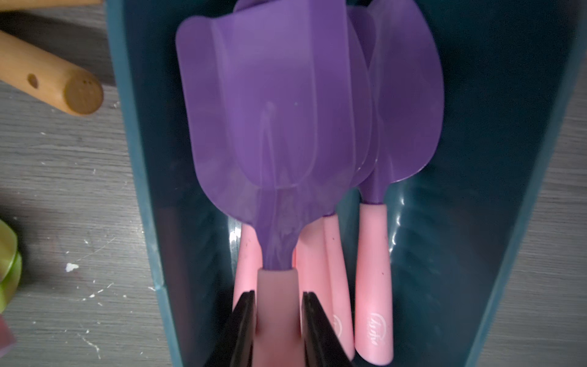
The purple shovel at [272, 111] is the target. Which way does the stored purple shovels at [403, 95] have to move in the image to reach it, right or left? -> left
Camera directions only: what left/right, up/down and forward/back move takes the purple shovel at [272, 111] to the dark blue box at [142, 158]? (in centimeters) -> left 5.0 centimeters, down 1.9 centimeters, back 0.5 centimeters
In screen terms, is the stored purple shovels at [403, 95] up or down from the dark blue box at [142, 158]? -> up
